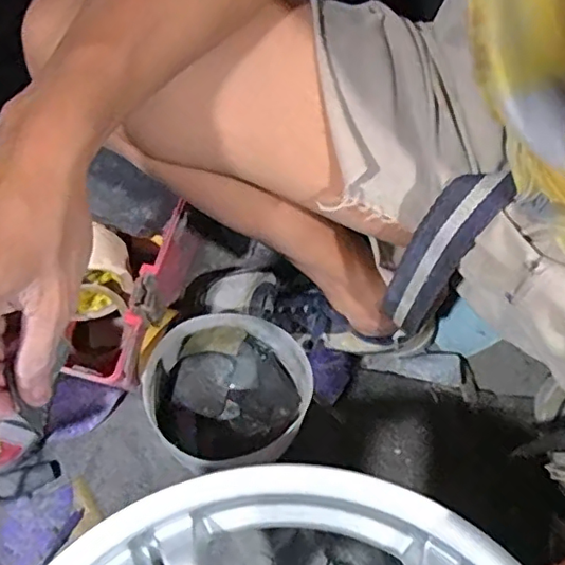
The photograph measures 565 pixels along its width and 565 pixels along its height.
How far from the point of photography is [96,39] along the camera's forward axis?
0.310m

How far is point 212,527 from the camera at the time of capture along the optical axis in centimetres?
47.5

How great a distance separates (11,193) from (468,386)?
0.547 m

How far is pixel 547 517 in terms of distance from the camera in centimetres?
62.5

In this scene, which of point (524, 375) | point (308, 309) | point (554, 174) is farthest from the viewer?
point (524, 375)

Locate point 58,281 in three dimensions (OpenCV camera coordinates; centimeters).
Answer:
(-11.3, 0.0, 30.3)

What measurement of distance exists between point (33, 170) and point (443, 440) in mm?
527

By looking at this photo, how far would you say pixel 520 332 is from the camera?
17.16 inches

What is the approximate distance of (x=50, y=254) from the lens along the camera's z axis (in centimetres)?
29.4

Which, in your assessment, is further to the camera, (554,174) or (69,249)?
(554,174)

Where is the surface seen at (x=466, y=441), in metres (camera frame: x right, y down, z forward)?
(0.201, 0.175, 0.659)

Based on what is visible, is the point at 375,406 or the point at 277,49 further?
the point at 375,406

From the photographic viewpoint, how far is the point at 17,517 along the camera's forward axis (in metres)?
0.612

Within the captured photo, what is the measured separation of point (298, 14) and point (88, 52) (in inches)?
6.27

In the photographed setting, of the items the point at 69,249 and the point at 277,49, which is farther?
the point at 277,49

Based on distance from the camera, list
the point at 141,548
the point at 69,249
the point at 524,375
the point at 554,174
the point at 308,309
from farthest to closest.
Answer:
the point at 524,375 > the point at 308,309 > the point at 141,548 > the point at 554,174 > the point at 69,249

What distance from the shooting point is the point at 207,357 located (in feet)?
2.156

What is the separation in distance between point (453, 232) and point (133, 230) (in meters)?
0.345

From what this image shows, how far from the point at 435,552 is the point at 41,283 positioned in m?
0.344

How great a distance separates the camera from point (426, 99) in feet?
1.381

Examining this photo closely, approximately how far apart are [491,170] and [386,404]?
0.338m

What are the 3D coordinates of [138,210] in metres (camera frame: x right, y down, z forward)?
(-0.150, -0.076, 0.626)

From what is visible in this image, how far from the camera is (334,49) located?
1.339 ft
